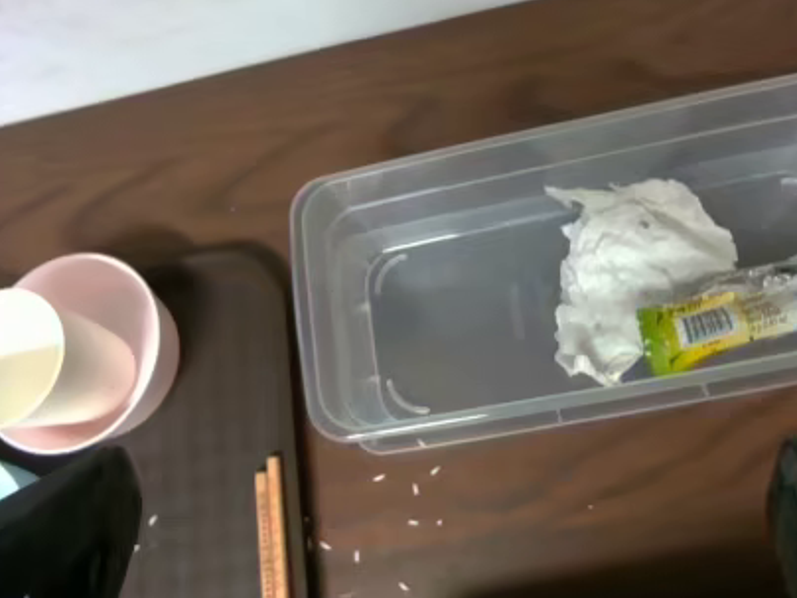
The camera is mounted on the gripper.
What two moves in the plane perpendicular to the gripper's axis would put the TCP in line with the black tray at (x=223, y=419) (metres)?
0.14m to the left; 0.18m down

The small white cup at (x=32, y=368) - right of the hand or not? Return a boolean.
false

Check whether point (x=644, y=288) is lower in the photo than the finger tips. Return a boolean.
false

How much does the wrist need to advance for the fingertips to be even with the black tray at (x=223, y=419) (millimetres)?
252mm

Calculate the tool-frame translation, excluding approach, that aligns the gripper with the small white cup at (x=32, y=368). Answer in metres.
0.22m to the left; 0.12m down

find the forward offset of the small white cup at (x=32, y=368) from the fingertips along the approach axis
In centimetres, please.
21cm

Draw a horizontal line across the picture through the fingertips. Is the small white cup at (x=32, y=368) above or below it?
above

